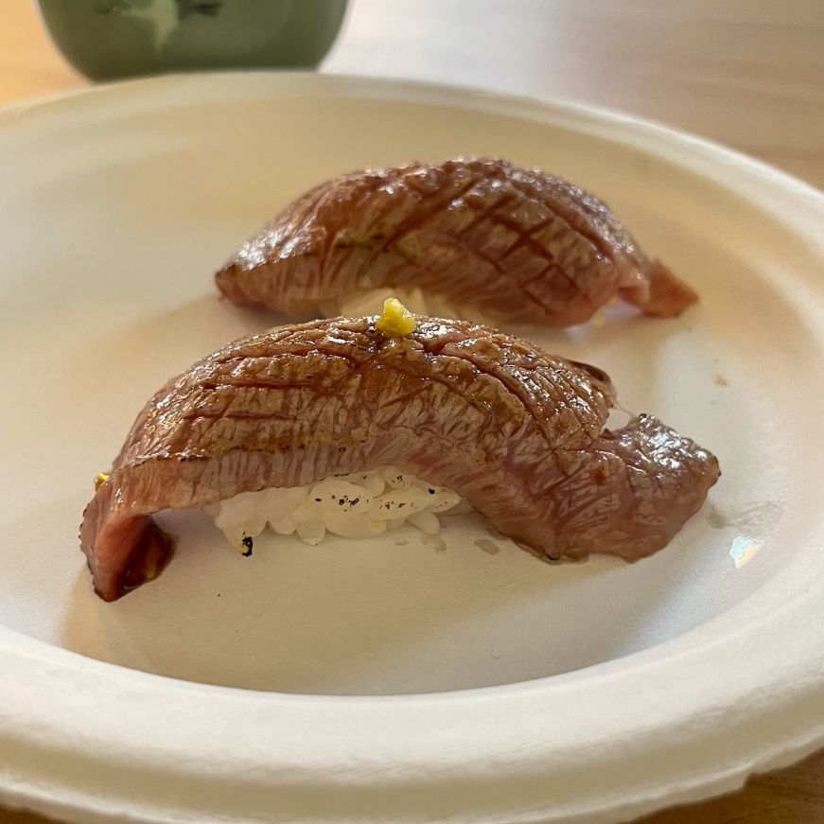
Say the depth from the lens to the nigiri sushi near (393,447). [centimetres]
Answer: 16.9 centimetres
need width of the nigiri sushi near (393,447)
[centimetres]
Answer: 3.0 centimetres
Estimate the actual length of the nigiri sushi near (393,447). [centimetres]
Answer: 8.0 centimetres
